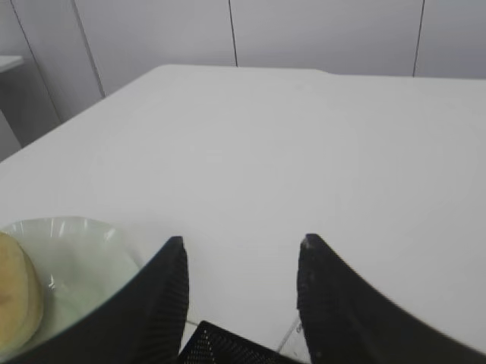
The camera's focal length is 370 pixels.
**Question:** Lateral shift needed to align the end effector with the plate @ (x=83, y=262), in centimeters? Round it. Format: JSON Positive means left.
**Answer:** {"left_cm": 16}

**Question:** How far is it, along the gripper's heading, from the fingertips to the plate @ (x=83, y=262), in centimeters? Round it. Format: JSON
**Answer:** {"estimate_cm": 22}

